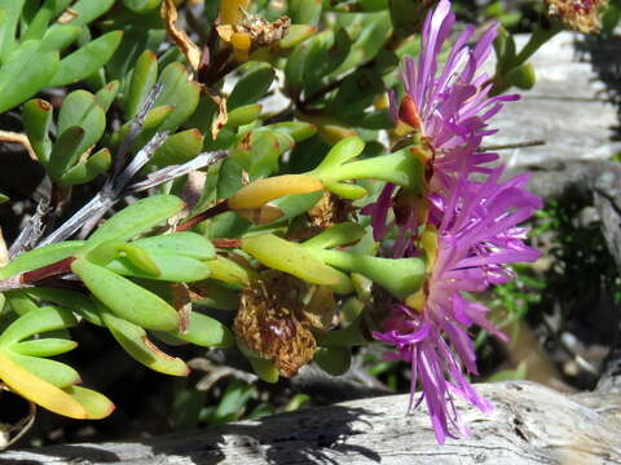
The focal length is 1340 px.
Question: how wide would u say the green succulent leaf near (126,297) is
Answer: About 0.005 m across.

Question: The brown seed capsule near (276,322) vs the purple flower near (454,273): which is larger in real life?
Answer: The purple flower is larger.

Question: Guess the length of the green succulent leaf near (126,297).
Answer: 0.017 m end to end.

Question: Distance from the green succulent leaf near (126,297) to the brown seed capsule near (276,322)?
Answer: It's about 0.024 m.

